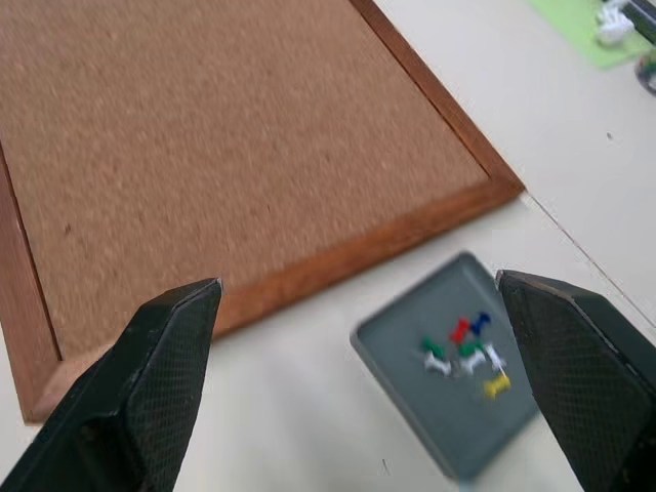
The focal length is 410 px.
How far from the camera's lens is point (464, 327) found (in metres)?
0.228

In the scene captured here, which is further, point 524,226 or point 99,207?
point 524,226

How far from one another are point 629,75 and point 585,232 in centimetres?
20.0

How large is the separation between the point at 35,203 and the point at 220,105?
0.119 meters

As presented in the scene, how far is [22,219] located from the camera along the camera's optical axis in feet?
0.672

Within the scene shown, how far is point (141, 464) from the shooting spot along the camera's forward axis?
61 millimetres

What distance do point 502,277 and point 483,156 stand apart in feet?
0.676

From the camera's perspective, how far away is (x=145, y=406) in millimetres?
62

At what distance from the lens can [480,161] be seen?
0.913ft

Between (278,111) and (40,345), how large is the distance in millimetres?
185

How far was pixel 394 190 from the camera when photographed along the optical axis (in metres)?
0.252

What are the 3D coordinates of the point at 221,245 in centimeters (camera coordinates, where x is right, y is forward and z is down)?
(-5.4, 21.8, -0.1)

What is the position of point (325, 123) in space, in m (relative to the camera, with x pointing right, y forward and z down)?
(0.002, 0.263, -0.080)

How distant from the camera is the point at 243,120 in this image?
9.98 inches

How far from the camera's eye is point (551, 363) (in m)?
0.079

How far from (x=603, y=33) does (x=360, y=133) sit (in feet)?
1.022

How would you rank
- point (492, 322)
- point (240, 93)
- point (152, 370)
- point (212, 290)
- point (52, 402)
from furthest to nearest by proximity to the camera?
point (240, 93) > point (492, 322) > point (52, 402) > point (212, 290) > point (152, 370)

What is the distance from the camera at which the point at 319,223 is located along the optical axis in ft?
0.756

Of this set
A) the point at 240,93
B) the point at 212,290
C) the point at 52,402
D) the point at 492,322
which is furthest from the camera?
the point at 240,93

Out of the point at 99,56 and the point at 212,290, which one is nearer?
the point at 212,290

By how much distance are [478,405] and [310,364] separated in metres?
0.093

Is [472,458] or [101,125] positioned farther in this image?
[101,125]

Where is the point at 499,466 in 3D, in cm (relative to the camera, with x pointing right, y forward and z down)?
(9.1, 20.3, 11.2)
